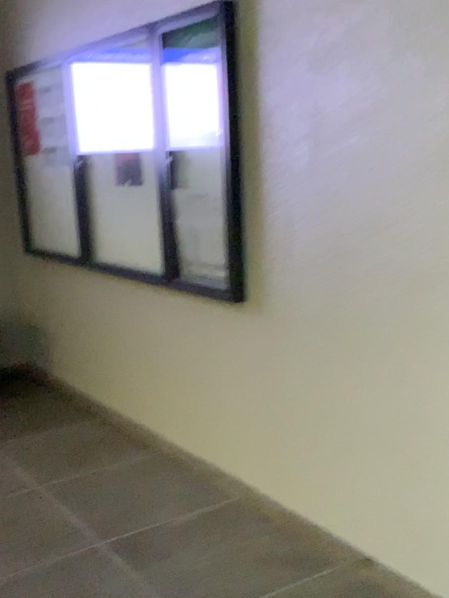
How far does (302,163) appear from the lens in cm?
276

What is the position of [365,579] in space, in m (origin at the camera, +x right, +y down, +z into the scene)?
(0.48, 0.95, 2.66)

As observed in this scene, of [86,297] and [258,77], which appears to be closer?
[258,77]

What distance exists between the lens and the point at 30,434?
4.23 m

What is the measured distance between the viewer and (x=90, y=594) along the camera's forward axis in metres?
2.63

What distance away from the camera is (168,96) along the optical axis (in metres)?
3.41

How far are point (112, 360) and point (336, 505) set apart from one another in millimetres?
1860

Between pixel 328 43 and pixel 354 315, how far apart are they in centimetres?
88

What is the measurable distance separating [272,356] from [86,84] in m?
1.92

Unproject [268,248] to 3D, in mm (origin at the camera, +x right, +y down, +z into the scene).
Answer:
(168, -190, 3004)

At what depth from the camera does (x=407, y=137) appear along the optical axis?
2338 millimetres

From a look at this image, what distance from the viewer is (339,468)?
9.20ft

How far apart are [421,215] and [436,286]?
211 millimetres

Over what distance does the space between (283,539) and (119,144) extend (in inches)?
80.3

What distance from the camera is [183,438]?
3.78m

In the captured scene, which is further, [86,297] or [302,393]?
[86,297]

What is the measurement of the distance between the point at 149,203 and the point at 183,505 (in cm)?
140

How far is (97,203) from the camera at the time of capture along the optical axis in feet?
13.9

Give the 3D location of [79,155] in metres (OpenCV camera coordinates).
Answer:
(-0.79, -0.78, 4.33)

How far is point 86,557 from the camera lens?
114 inches
